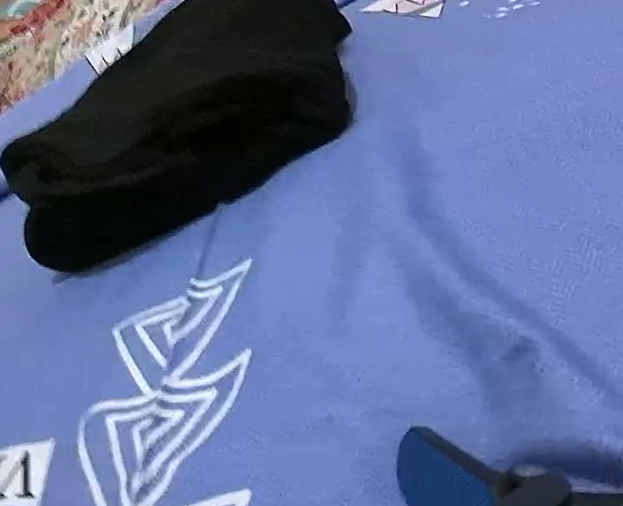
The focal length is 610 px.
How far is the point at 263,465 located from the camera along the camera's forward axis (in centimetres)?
16.7

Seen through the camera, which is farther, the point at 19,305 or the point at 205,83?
the point at 19,305

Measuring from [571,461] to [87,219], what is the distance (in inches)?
10.25

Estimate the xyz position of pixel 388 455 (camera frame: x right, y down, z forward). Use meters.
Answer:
(0.022, 0.052, 0.150)

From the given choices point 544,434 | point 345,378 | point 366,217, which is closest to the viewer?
point 544,434

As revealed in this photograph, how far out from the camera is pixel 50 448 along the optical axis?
222 mm

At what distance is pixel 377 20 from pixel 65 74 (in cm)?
45.1

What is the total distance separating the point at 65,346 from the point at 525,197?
8.88 inches

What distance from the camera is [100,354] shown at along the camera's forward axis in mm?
260

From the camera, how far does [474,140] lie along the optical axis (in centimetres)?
23.2

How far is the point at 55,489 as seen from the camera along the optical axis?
0.20m

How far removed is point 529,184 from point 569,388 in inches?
3.27

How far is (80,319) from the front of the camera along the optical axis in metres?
0.29

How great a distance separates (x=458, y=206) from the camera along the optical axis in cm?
20.6

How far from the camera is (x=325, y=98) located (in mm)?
272

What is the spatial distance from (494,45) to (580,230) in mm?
147

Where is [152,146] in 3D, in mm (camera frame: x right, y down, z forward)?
(-79, -54, 290)

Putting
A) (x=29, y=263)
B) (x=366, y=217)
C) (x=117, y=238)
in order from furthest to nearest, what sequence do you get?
(x=29, y=263) → (x=117, y=238) → (x=366, y=217)

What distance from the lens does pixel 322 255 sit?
0.745ft

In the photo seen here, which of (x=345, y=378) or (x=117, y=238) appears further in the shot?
(x=117, y=238)

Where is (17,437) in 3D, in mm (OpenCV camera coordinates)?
(-131, 85, 241)

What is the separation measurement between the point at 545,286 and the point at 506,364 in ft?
0.09
